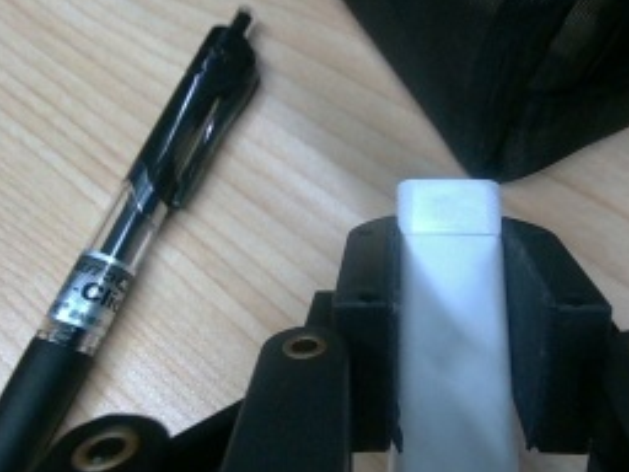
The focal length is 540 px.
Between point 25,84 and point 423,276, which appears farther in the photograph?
point 25,84

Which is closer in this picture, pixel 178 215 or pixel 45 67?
pixel 178 215

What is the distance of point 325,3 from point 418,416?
0.121 m

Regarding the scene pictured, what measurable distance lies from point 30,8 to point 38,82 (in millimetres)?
28

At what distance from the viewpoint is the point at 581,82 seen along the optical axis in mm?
93

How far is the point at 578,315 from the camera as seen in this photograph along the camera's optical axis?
2.67 inches

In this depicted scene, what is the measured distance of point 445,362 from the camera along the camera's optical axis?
0.086 metres

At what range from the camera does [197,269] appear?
0.126 m

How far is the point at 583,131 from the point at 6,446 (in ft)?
0.433

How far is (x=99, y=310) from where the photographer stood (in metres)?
0.117

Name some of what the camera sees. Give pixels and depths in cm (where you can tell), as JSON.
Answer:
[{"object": "white eraser", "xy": [448, 315], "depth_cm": 8.9}, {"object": "mesh pencil case", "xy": [563, 30]}]

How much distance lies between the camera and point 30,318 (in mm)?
126

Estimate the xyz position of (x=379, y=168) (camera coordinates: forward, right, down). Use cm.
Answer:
(13.1, 1.6, -1.7)

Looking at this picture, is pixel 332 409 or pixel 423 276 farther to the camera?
pixel 423 276

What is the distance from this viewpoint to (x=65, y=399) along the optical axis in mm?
113

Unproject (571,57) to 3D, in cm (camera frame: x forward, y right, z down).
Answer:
(8.7, 4.5, -3.1)

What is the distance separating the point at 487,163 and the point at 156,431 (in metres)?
0.075

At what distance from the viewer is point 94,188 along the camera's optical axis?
0.138m
